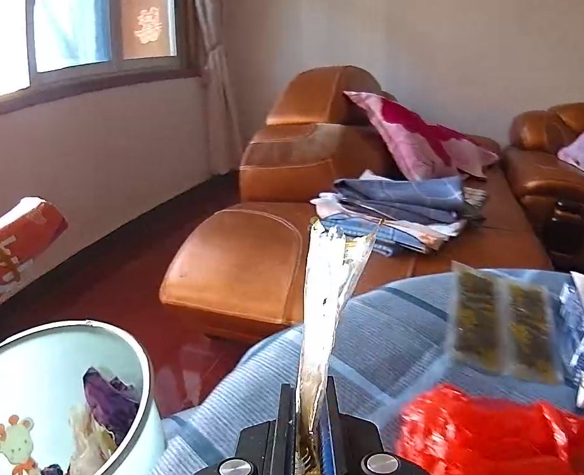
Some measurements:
d_depth(the point at (112, 267), the point at (412, 355)) (m): 1.5
camera range to the point at (75, 42) (m): 1.6
the point at (354, 119) z distance from camera (m): 1.5
